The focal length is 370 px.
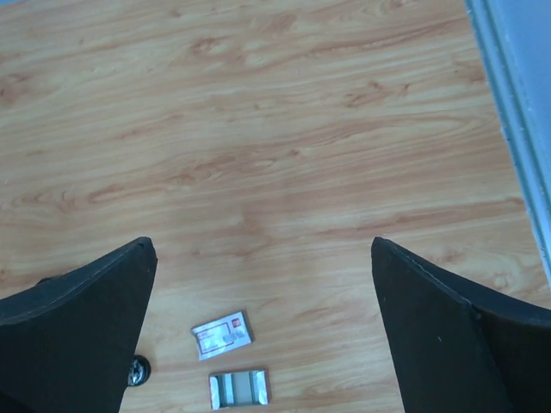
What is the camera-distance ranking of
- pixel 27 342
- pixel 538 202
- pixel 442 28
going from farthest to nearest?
pixel 442 28 > pixel 538 202 > pixel 27 342

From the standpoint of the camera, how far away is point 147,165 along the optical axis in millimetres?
502

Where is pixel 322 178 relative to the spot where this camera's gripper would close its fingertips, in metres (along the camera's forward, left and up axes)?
(0.331, -0.071, 0.053)

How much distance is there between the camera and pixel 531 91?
19.31 inches

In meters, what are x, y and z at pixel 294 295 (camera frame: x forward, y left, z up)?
(0.458, -0.024, -0.110)

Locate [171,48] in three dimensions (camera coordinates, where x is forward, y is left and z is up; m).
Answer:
(0.529, 0.151, 0.230)

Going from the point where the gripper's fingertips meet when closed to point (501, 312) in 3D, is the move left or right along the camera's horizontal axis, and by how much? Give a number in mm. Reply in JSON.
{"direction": "right", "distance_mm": 56}

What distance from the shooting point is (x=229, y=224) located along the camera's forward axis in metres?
0.48

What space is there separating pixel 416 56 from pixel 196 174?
335 millimetres

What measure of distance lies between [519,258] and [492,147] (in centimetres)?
13.9

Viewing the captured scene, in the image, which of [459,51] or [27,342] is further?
[459,51]

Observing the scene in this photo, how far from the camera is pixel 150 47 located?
1.747 feet

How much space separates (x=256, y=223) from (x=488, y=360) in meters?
0.41

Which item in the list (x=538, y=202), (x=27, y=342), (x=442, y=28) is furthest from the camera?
(x=442, y=28)

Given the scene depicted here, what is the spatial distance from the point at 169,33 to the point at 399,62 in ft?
1.09

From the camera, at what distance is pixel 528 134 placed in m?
0.48

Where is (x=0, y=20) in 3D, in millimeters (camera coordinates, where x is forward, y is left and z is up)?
(563, 436, 296)

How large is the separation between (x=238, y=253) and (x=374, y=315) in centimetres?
18.3

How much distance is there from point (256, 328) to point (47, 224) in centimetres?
32.2

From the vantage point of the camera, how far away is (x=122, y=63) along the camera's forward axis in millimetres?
532

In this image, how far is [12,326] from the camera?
6.5 centimetres

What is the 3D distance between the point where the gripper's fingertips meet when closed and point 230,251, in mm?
331

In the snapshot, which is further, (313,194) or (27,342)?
(313,194)

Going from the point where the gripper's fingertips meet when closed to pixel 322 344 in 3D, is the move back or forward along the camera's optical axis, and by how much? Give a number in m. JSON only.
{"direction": "forward", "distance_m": 0.297}

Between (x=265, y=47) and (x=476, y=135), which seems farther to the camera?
(x=265, y=47)

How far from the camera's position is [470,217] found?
1.502 feet

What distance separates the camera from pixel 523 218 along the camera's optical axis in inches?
17.84
